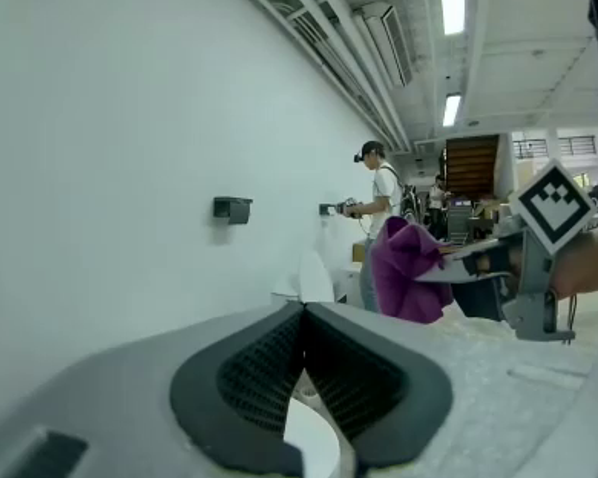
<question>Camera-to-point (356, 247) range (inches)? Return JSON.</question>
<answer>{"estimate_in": 111.5}</answer>
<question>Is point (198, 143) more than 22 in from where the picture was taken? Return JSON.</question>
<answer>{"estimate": true}</answer>
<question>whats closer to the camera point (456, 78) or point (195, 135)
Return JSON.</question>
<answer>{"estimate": "point (195, 135)"}</answer>
